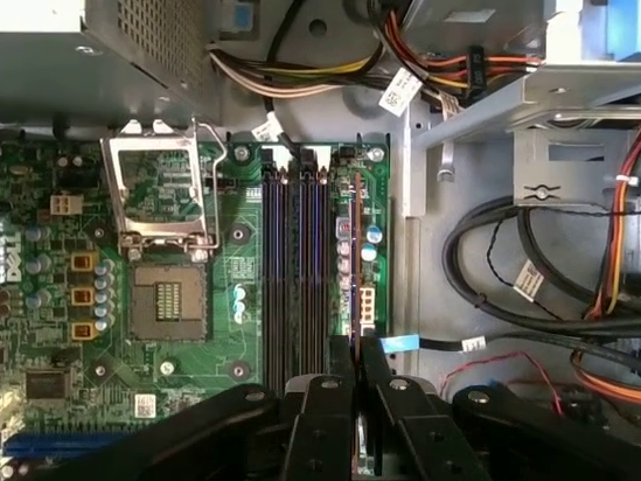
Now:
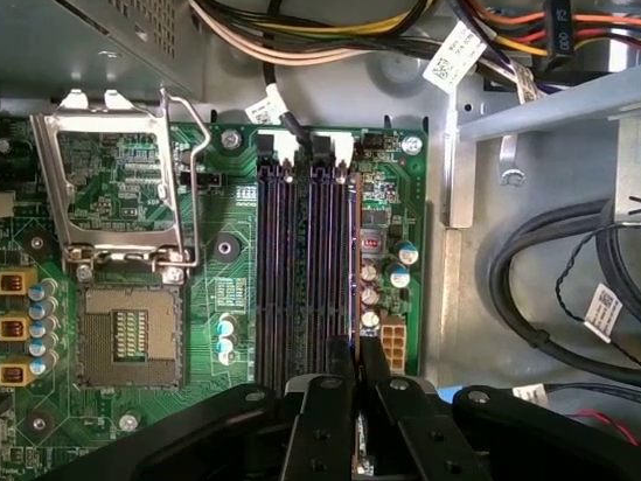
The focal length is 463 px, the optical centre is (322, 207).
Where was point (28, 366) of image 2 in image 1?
[94, 324]
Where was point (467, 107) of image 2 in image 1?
[418, 125]
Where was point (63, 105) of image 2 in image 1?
[124, 131]
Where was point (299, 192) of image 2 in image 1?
[293, 191]
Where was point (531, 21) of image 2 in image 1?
[459, 62]
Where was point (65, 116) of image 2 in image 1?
[124, 139]
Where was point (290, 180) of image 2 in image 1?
[285, 182]
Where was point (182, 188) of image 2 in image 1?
[206, 189]
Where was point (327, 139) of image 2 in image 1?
[311, 151]
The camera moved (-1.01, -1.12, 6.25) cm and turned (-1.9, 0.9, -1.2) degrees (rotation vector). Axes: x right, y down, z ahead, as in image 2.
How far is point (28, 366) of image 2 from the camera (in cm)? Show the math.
In image 1: (94, 324)
Lens distortion: small
With the camera's turn undone = (94, 324) rotated by (1.9, -0.9, 1.2) degrees = (84, 304)
Shift in y = 304 - 366 = -62 px
Pixels from centre = 304 - 207 = 97 px
Depth = (focal length * move down - pixels from centre * move ahead) / shift = (463 * (-1.12) - 97 * 6.25) / (-62) = (-518.56 - 606.25) / (-62) = -1124.81 / (-62) = 18.1 cm
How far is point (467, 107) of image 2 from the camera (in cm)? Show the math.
In image 1: (418, 125)
Lens distortion: small
With the camera's turn undone = (418, 125) rotated by (1.9, -0.9, 1.2) degrees = (413, 111)
Shift in x = 413 - 467 = -54 px
Pixels from centre = 413 - 322 = 91 px
Depth = (focal length * move right - pixels from centre * move ahead) / shift = (463 * (-1.01) - 91 * 6.25) / (-54) = (-467.63 - 568.75) / (-54) = -1036.38 / (-54) = 19.2 cm
